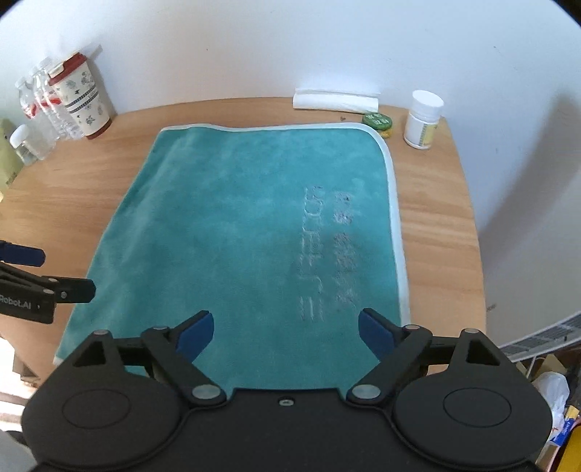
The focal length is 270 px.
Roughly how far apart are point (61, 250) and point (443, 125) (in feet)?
1.942

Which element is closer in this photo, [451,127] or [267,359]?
[267,359]

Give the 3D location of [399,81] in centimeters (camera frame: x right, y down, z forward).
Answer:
(16.4, -26.5, 33.7)

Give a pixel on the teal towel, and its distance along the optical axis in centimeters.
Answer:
(254, 232), 25.4 centimeters

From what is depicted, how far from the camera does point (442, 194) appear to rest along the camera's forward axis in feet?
0.883

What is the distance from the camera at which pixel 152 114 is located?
0.413 metres

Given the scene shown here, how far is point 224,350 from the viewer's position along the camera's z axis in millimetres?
201

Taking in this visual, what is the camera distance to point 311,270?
231 mm

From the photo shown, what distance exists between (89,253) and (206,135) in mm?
223

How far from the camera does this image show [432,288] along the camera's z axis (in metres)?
0.221

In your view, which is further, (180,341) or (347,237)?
(347,237)

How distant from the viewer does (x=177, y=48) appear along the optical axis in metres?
0.330

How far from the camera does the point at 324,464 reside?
36mm

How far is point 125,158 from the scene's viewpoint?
14.04 inches

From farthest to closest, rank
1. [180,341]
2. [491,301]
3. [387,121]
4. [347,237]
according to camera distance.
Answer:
[491,301]
[387,121]
[347,237]
[180,341]

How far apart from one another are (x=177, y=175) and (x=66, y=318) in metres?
0.227

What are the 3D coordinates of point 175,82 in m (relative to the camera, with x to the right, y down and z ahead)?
(-0.216, -0.310, 0.393)

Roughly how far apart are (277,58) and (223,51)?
0.092 metres
